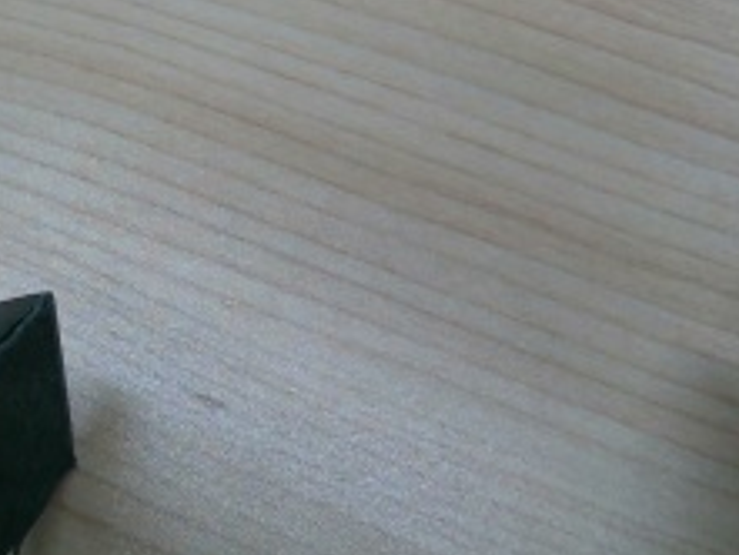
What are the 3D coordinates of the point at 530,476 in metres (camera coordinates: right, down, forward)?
(0.021, 0.026, 0.095)

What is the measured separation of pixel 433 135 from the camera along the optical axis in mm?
119

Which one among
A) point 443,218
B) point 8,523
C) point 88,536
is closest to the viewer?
point 8,523

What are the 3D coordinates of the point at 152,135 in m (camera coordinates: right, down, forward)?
(-0.036, -0.023, 0.118)

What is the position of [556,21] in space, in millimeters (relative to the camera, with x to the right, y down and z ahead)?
(34, -46, 131)

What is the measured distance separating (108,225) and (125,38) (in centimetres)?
3.9

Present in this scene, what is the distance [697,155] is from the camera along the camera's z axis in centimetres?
11.8

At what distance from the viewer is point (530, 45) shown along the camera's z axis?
0.128 metres

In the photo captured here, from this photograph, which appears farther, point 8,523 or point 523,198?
point 523,198

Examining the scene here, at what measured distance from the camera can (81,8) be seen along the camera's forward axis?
0.428ft

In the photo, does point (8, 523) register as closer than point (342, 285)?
Yes

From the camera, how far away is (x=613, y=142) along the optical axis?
0.119 m

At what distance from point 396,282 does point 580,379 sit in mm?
29

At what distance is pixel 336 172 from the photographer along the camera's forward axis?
0.116 metres

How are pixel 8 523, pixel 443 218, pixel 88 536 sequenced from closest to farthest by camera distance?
1. pixel 8 523
2. pixel 88 536
3. pixel 443 218

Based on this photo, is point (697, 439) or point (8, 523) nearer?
point (8, 523)

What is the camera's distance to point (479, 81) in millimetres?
125

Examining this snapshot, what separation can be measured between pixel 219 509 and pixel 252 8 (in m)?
0.088

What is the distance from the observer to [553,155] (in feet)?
0.387

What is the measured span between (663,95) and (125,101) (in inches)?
3.58

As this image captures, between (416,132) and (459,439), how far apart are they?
51 mm

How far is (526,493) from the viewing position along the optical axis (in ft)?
0.309

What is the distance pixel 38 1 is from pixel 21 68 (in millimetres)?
16
